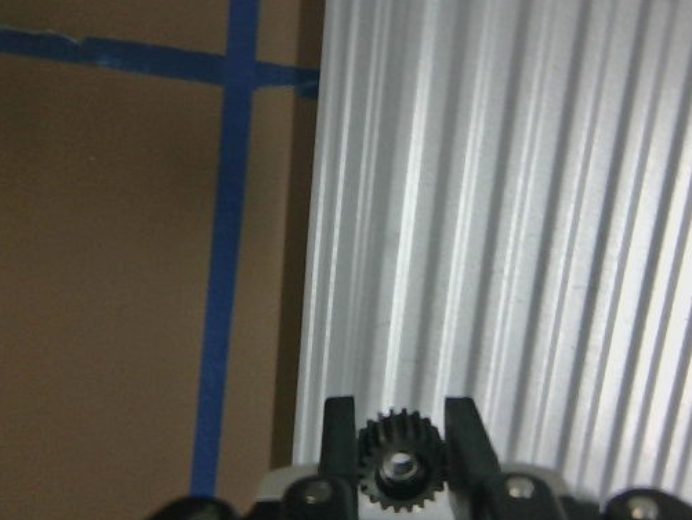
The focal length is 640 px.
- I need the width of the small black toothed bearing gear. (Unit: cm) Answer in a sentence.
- I'd estimate 1.8 centimeters.
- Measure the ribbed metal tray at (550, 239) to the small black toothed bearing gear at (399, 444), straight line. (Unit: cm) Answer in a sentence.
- They're about 12.3 centimeters apart.
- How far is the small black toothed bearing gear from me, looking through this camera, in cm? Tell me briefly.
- Depth: 13.8 centimeters.
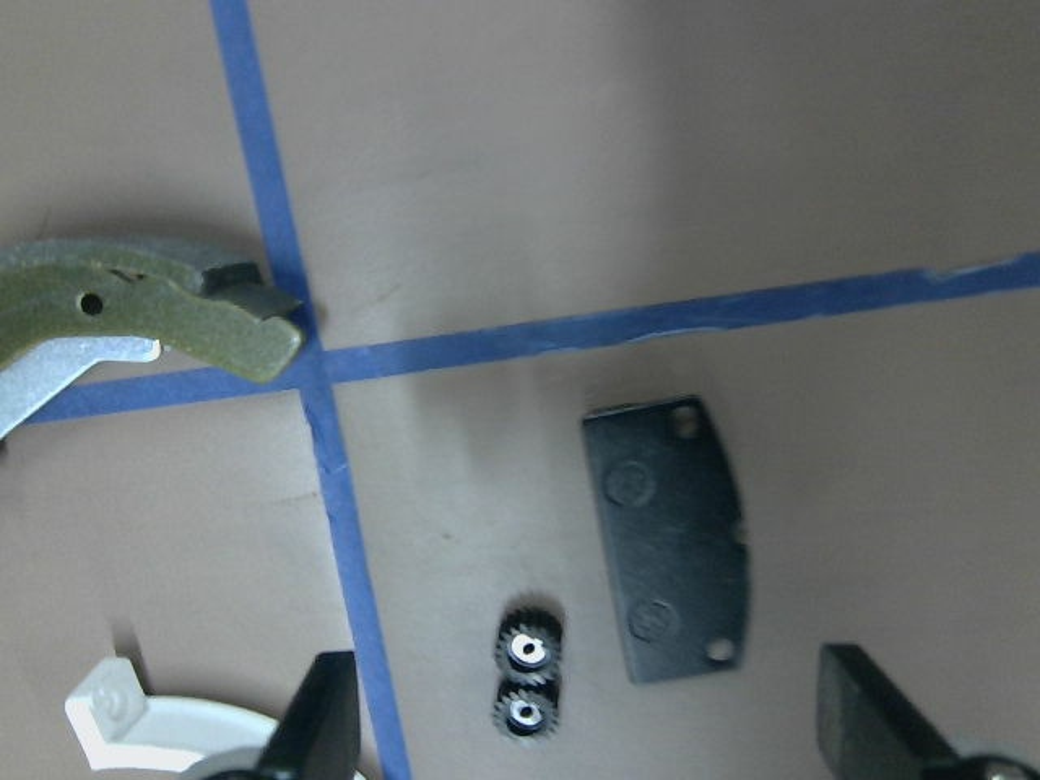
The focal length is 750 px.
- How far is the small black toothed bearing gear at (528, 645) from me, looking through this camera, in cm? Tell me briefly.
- Depth: 23.8 centimeters.
